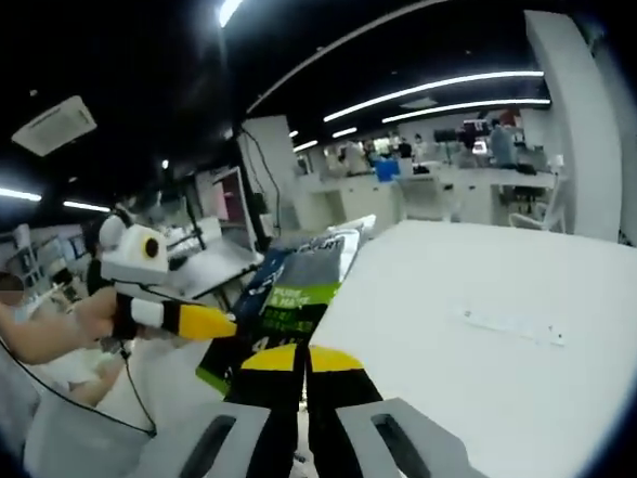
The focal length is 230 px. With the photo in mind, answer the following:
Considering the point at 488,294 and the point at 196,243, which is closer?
the point at 488,294

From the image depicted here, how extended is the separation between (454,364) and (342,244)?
12.29 inches

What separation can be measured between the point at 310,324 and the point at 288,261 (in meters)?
0.062

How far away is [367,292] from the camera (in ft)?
1.892

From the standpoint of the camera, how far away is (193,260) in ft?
2.395

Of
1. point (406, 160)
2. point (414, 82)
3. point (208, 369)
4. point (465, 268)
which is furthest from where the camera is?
point (414, 82)

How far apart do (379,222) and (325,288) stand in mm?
2651

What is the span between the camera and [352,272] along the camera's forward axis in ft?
2.291

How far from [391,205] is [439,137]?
3.102 metres

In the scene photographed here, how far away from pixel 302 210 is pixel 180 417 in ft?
11.467

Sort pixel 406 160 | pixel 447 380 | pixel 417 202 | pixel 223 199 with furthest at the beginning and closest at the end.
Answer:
pixel 406 160, pixel 417 202, pixel 223 199, pixel 447 380

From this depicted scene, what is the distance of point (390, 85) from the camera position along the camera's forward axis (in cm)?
374.4

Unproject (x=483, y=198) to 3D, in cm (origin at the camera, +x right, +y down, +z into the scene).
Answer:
(152.1, -37.6, 169.3)

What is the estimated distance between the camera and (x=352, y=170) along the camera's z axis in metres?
4.318

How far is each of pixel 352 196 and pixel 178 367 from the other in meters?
2.760

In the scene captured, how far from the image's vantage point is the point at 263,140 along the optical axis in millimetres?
4228

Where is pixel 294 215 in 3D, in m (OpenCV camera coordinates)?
(-0.430, -0.424, 4.054)

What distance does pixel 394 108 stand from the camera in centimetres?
442.8

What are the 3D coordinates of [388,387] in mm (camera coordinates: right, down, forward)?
(113, 229, 292)

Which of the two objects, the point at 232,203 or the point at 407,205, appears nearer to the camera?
the point at 232,203

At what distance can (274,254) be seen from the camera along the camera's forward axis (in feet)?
0.672

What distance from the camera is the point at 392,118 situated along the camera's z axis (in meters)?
4.574

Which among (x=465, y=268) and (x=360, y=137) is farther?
(x=360, y=137)
